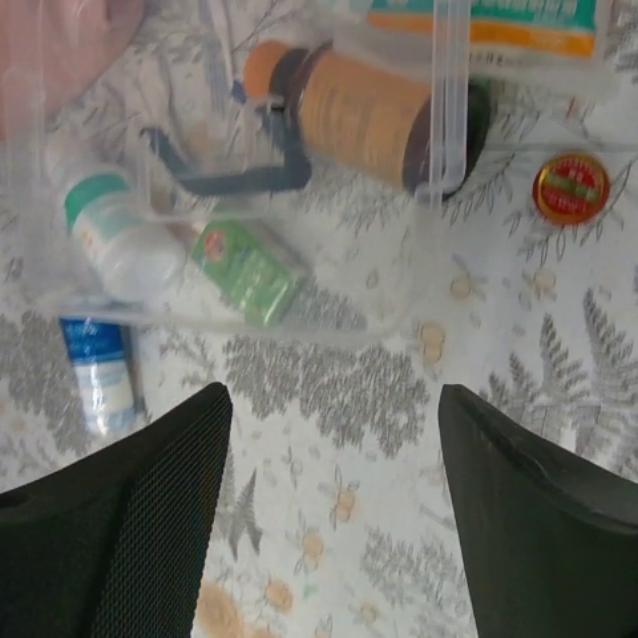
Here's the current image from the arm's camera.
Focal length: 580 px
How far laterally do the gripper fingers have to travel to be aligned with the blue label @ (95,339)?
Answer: left by 14.0 cm
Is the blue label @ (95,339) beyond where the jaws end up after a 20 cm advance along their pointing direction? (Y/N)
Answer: N
